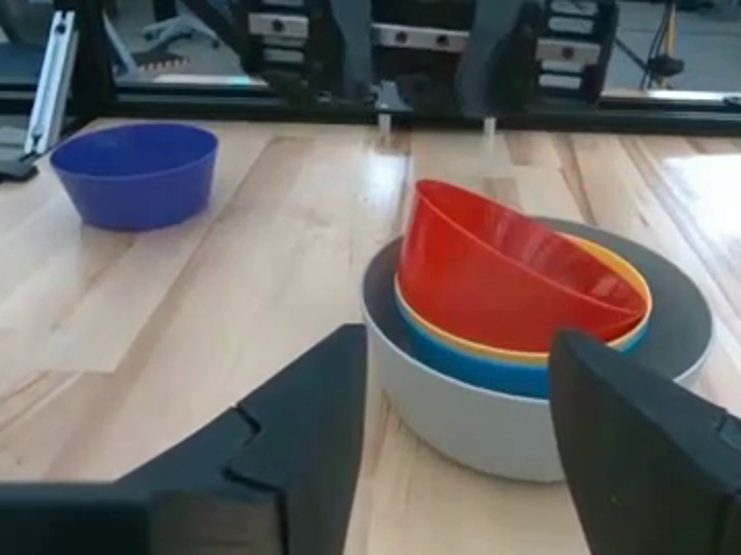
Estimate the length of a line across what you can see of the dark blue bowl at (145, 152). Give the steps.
True size: about 9.7 cm
Opposite edges: (63, 183), (211, 171)
Size in pixels = sqrt((211 - 63)^2 + (183 - 171)^2) = 148 px
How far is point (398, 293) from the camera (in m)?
0.29
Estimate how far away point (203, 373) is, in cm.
33.7
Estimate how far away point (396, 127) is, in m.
0.68
